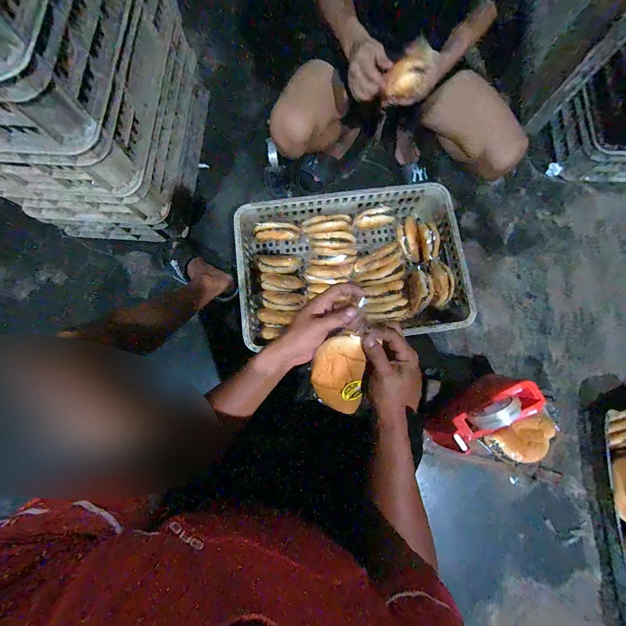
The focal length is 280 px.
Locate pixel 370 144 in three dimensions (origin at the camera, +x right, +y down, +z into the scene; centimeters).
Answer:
(18.9, -55.4, 91.6)

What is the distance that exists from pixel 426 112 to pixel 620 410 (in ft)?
3.290

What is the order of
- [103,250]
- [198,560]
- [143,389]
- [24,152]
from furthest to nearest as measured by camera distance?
[103,250] > [143,389] > [24,152] > [198,560]

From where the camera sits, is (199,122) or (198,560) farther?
(199,122)

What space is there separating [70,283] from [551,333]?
1.583 meters

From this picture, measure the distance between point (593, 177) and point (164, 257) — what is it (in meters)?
1.412

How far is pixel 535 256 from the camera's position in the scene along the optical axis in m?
0.918

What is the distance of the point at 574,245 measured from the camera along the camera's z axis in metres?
0.944

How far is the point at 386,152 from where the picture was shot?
0.938 meters

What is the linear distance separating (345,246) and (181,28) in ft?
2.390

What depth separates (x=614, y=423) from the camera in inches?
29.57

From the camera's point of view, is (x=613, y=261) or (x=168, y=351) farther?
(x=613, y=261)

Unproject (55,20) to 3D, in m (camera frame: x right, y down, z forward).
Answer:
(-0.399, -0.453, 0.430)

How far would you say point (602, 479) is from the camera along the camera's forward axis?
734mm

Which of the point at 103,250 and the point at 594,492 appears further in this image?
the point at 103,250

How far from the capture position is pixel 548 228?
0.926 metres

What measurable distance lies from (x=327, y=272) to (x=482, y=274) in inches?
20.41

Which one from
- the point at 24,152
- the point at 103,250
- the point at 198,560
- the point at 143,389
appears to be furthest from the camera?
the point at 103,250

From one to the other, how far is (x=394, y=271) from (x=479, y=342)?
348 mm

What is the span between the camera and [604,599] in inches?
27.72

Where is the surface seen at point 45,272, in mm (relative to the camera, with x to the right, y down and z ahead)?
(-849, -130, 884)

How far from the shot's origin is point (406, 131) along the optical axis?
89.6 cm

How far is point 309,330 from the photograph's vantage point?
0.380 m
